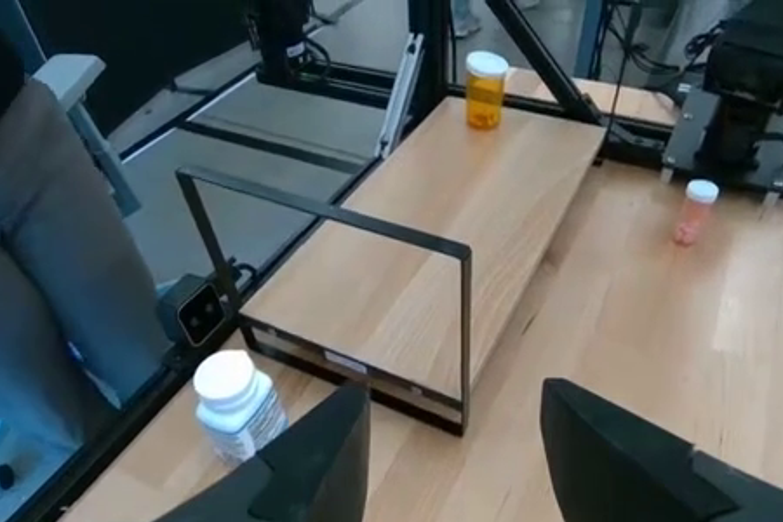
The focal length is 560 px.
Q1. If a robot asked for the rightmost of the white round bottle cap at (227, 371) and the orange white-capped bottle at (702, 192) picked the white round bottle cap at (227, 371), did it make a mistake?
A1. yes

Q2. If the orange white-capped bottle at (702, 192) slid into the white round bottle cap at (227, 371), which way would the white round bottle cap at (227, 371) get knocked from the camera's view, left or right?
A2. left

